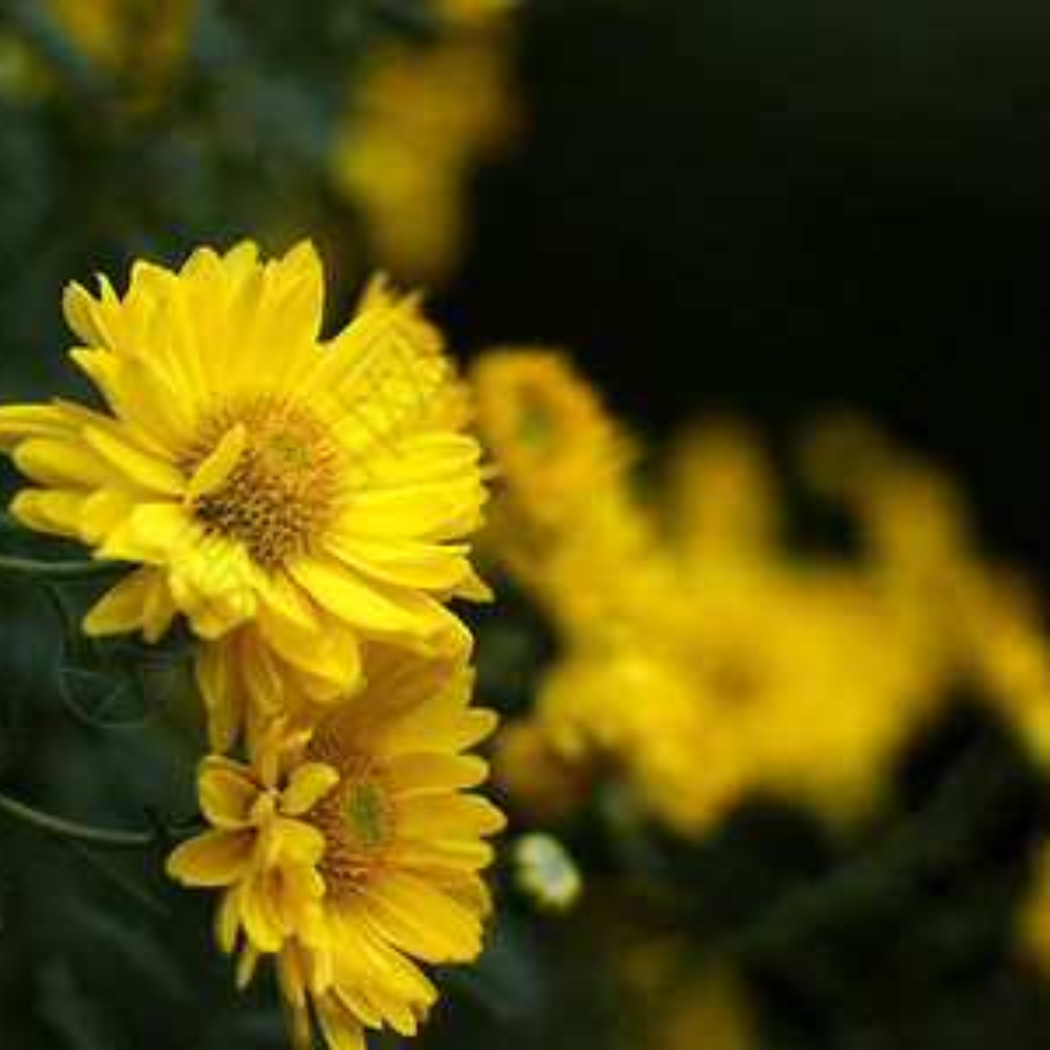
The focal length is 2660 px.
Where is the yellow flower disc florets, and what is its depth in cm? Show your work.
Pixel: (264, 474)
Edge pixels: (222, 400), (306, 547)
Span in the image = √((306 − 222)² + (547 − 400)²) = 169 px
Actual span ≈ 1.7 cm
Depth = focal length × actual span / span in the image = 2660 × 1.7 / 169 = 26.8 cm
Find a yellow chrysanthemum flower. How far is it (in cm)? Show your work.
Pixel: (253, 477)
Edge pixels: (64, 295), (463, 652)
Span in the image = √((463 − 64)² + (652 − 295)²) = 535 px
Actual span ≈ 5.2 cm
Depth = focal length × actual span / span in the image = 2660 × 5.2 / 535 = 25.9 cm
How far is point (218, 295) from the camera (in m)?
0.259
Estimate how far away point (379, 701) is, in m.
0.266
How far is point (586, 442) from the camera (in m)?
0.322
